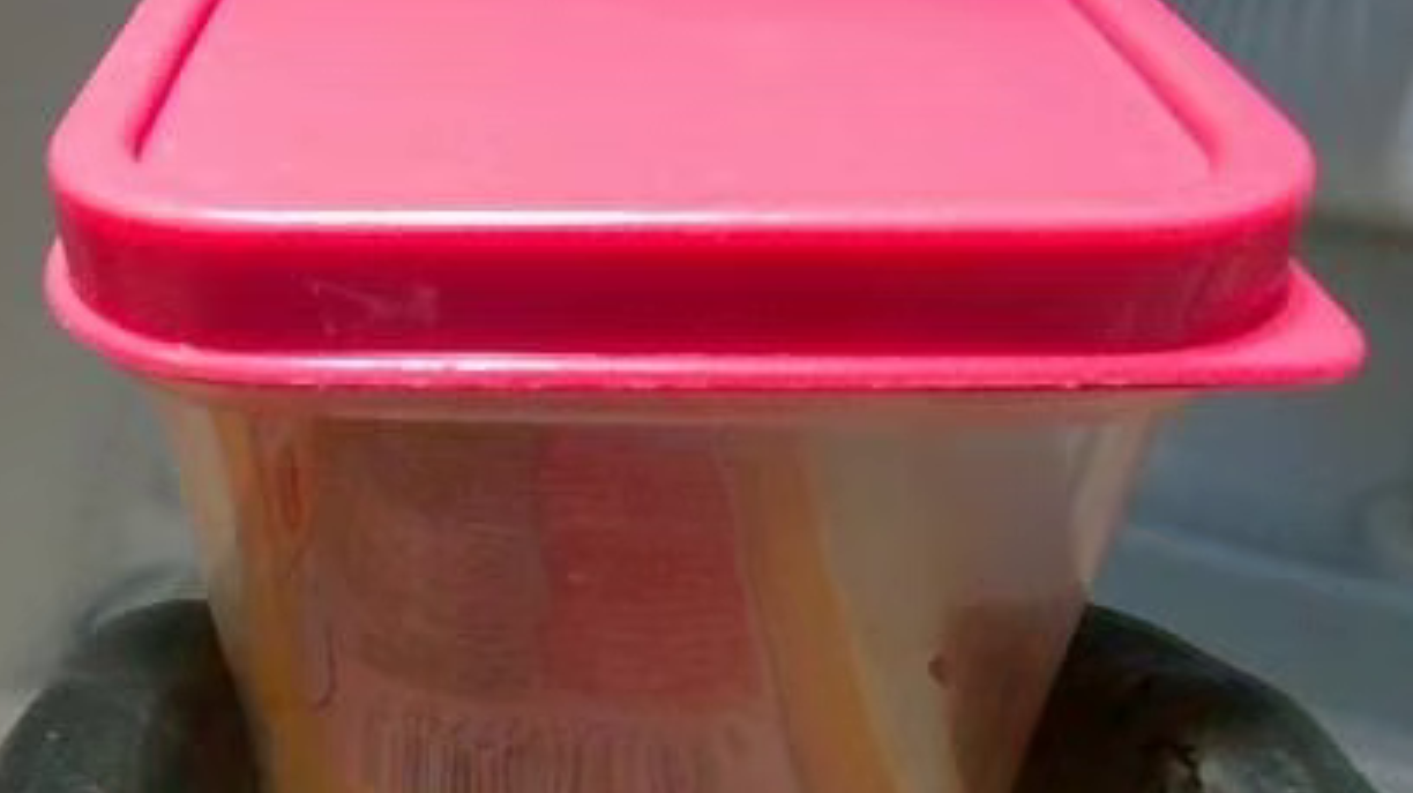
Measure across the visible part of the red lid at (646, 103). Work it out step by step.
Physical span: about 6.2 cm
Edges: (77, 103), (1262, 103)
Span in pixels = 1262 - 77 = 1185 px
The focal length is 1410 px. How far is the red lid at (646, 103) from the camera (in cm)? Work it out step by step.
Distance from the camera = focal length * physical span / span in pixels = 1410 * 6.2 / 1185 = 7.4 cm
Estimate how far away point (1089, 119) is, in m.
0.073
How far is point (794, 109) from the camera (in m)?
0.074
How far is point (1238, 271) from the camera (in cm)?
6.2
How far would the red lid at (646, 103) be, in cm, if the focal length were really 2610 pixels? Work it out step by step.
Distance from the camera = focal length * physical span / span in pixels = 2610 * 6.2 / 1185 = 13.7 cm
